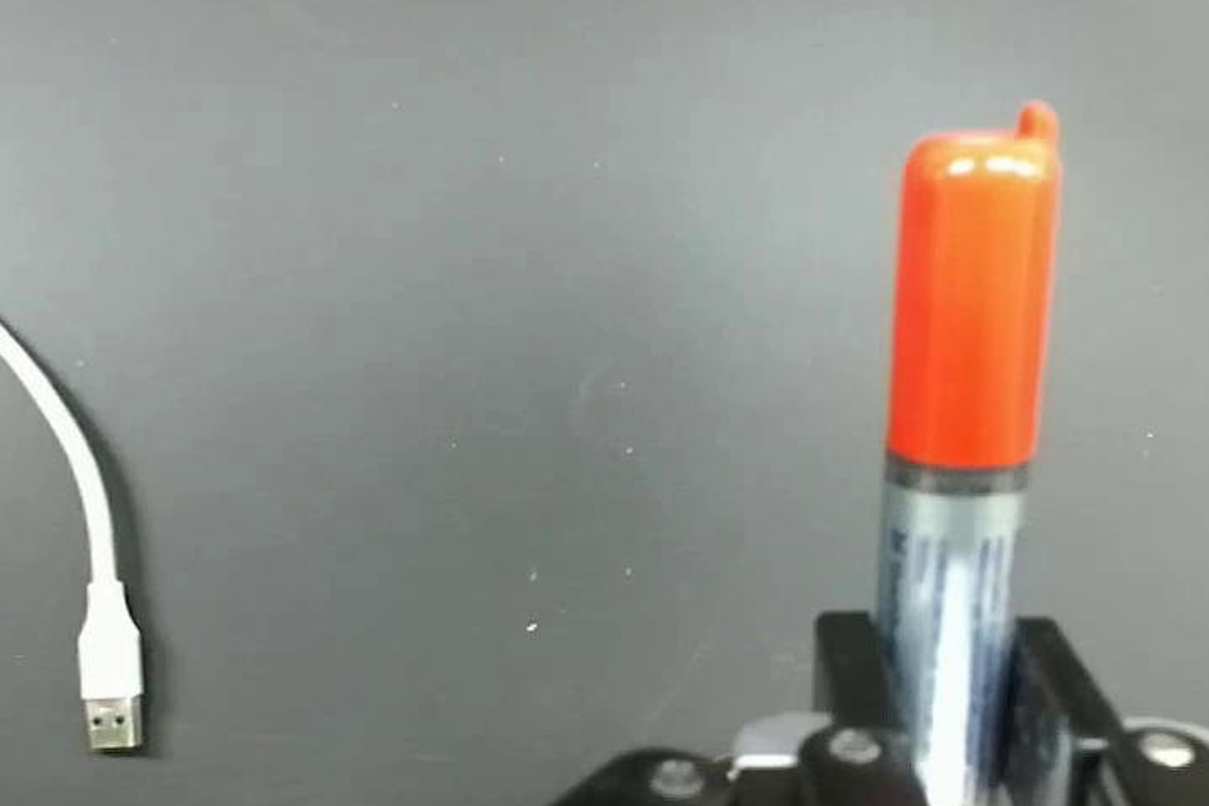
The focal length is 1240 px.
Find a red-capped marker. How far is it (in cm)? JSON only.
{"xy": [982, 175], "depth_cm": 13.6}
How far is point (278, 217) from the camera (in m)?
0.324
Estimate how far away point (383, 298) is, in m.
0.324
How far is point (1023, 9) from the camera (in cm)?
35.7
